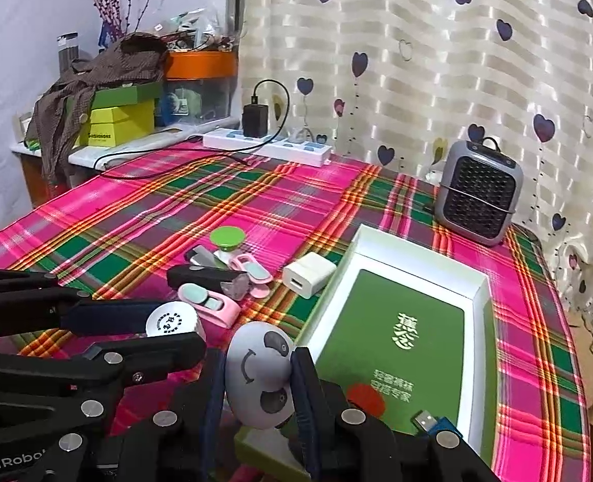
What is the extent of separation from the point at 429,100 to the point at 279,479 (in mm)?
757

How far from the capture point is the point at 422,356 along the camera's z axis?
228 mm

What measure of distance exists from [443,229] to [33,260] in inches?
21.20

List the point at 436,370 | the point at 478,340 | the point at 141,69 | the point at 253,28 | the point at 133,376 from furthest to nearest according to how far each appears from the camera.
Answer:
the point at 253,28 > the point at 141,69 > the point at 478,340 > the point at 436,370 > the point at 133,376

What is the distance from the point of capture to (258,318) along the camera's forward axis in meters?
0.246

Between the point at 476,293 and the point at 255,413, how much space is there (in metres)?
0.276

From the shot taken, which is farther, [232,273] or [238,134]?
[238,134]

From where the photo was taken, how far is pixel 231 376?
108 mm

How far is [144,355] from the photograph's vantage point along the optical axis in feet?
0.346

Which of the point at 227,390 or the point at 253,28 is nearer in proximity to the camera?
the point at 227,390

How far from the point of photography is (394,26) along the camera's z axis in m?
0.563

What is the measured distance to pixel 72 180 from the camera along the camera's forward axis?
0.604 m

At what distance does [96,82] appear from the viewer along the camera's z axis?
22.51 inches

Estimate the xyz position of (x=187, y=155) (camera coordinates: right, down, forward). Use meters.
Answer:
(-0.205, -0.169, 0.565)

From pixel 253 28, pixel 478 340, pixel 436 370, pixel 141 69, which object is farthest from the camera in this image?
pixel 253 28

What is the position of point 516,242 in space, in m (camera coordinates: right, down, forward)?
(0.383, -0.010, 0.448)

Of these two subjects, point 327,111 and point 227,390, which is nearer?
point 227,390

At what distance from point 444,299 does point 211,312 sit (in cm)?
22.5

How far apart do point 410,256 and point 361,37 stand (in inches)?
23.18

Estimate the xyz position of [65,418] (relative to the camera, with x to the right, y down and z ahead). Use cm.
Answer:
(-6.1, 4.6, 5.7)

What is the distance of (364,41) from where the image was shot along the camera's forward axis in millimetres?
620

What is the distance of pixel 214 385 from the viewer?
8.9 cm

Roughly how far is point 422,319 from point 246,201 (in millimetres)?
265
